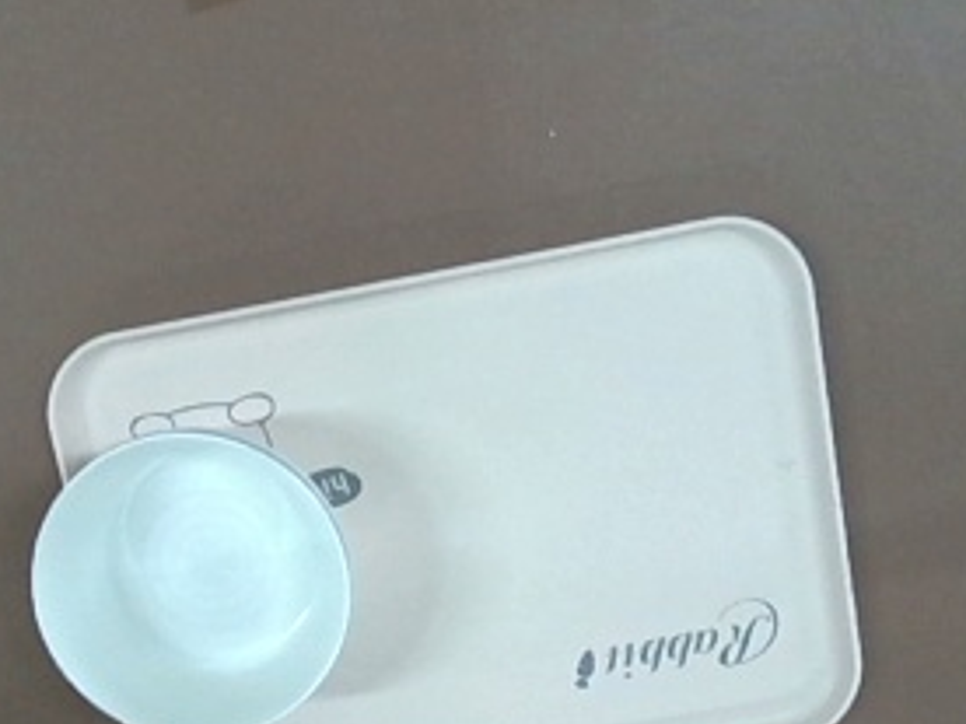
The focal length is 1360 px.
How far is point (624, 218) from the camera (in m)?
0.53
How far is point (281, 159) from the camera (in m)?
0.53
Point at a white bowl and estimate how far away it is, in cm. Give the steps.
Location: (190, 578)
Opposite edges: (33, 585), (348, 585)
Apparent size = 348 - 33 = 315 px
Real size: about 11.8 cm
Distance = focal length * real size / apparent size = 1360 * 11.8 / 315 = 50.9 cm
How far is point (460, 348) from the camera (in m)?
0.54
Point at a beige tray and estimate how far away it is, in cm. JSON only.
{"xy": [642, 449], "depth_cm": 54.6}
